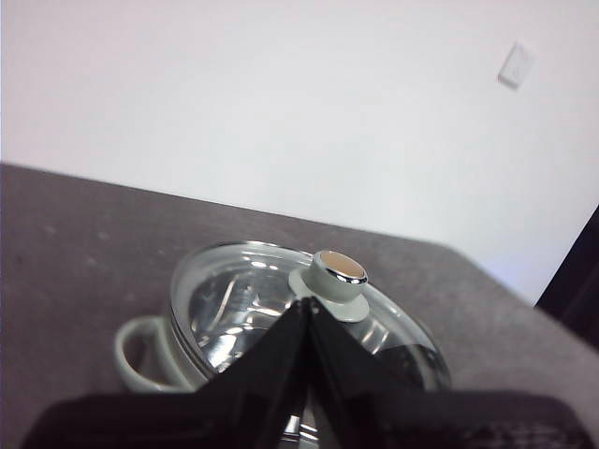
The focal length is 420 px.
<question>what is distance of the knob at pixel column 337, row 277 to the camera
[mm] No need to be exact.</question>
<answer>317 mm</answer>
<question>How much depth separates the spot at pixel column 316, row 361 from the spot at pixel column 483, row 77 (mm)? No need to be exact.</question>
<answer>875 mm</answer>
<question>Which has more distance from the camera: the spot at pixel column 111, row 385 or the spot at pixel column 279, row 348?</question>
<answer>the spot at pixel column 111, row 385</answer>
